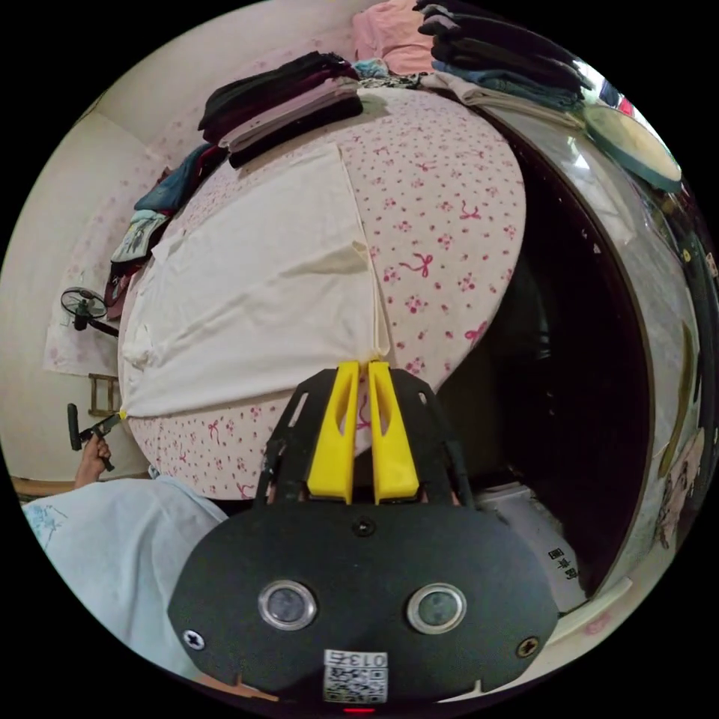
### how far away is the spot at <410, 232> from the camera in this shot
That's 18.1 cm.

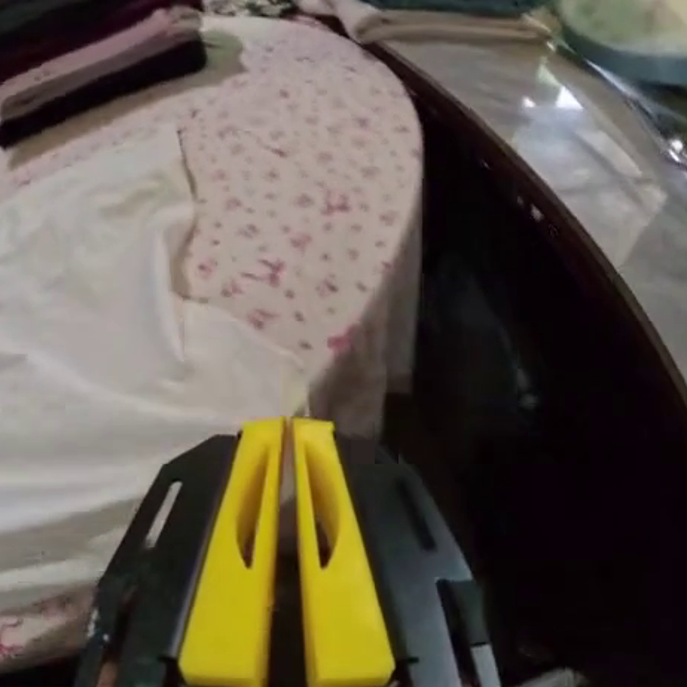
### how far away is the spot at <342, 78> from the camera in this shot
That's 48.4 cm.

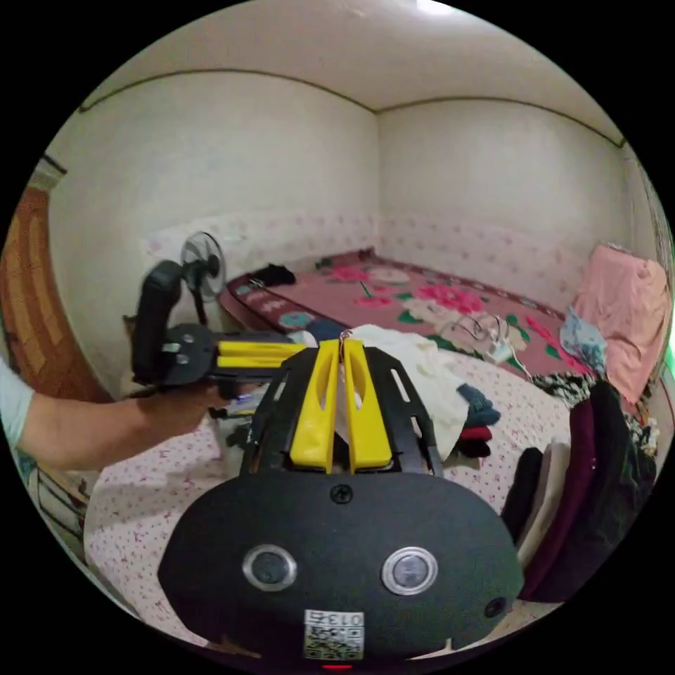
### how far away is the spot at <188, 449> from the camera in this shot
That's 31.2 cm.

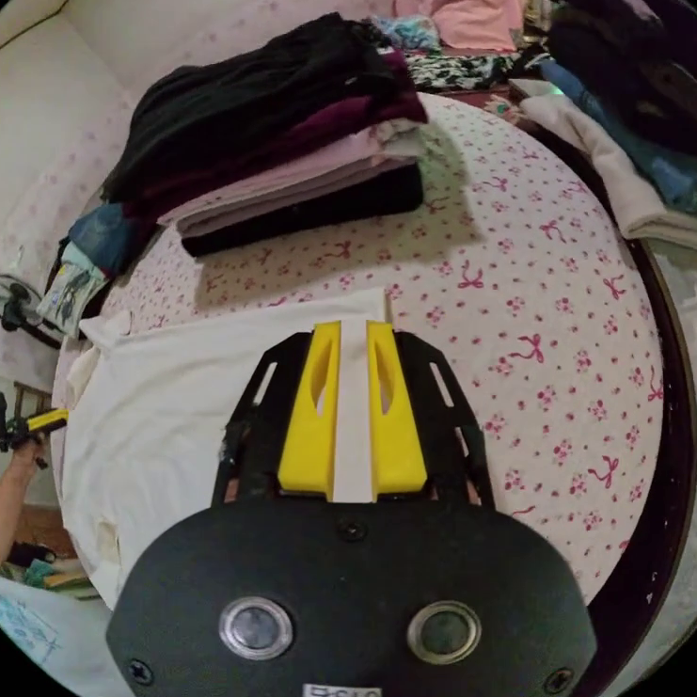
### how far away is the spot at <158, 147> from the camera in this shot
That's 15.9 cm.

